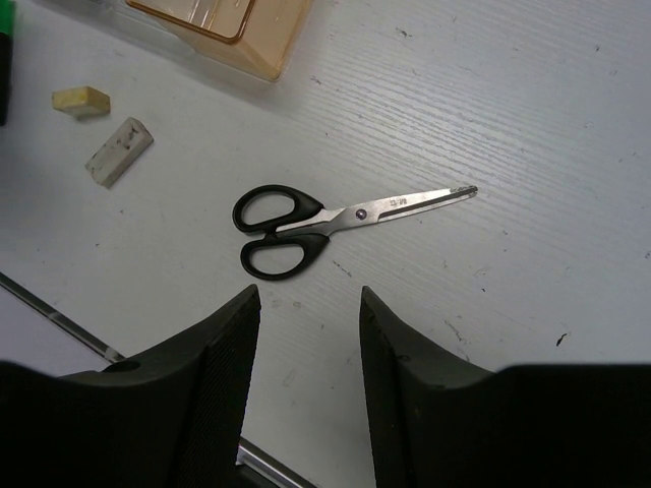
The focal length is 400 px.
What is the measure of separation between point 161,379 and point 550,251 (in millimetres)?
230

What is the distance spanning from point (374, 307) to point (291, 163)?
0.564 ft

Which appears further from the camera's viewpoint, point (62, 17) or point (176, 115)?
point (62, 17)

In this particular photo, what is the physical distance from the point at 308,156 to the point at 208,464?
0.702ft

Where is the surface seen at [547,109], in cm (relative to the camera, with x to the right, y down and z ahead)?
(12.9, -8.2, 22.9)

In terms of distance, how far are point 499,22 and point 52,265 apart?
37.2cm

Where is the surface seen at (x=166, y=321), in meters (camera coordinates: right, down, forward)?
(-0.120, 0.054, 0.298)

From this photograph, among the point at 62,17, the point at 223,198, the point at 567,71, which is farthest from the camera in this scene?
the point at 62,17

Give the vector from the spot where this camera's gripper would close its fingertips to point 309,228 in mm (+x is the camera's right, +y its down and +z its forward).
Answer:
(-4, -31, 115)

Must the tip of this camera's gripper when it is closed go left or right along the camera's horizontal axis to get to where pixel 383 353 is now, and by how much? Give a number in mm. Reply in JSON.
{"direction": "right", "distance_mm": 19}

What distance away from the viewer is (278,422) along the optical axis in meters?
0.277

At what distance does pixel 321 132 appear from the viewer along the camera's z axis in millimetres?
264

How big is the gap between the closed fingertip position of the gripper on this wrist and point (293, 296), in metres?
0.124

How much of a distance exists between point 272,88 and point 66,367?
27.4 centimetres

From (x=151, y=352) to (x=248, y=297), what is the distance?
4.7cm

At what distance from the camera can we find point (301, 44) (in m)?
0.266

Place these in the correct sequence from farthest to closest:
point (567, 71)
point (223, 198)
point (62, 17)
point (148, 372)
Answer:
1. point (62, 17)
2. point (223, 198)
3. point (567, 71)
4. point (148, 372)

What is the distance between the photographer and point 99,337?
0.314 meters

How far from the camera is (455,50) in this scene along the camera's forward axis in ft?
0.792

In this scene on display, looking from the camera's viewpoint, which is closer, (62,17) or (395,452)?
(395,452)

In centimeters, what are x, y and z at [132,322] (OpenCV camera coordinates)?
(-14.9, 5.6, 30.6)

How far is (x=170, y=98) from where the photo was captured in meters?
0.292

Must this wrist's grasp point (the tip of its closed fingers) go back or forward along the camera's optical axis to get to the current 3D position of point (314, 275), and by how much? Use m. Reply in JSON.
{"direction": "forward", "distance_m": 0.118}

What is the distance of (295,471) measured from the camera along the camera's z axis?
27.5 cm

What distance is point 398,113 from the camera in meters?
0.251

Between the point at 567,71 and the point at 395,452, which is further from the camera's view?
the point at 567,71

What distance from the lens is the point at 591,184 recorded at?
0.737ft
